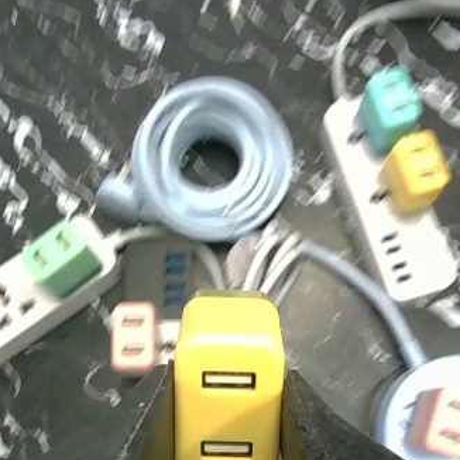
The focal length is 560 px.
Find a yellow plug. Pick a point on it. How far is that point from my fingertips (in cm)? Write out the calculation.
Where the fingertips would meet: pixel (228, 382), depth ≈ 14.9 cm
Yellow plug: pixel (232, 357), depth ≈ 12.4 cm
Ahead = object depth - fingertip depth = 12.4 - 14.9 = -2.5 cm
Right of the fingertips ≈ 0.1 cm
Down from the fingertips ≈ -0.9 cm
Total distance = √(ahead² + right² + down²) = √((-2.5)² + 0.1² + (-0.9)²) = 2.7 cm
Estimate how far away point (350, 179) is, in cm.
40.5
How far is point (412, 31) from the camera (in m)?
0.466
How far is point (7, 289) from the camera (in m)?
0.386
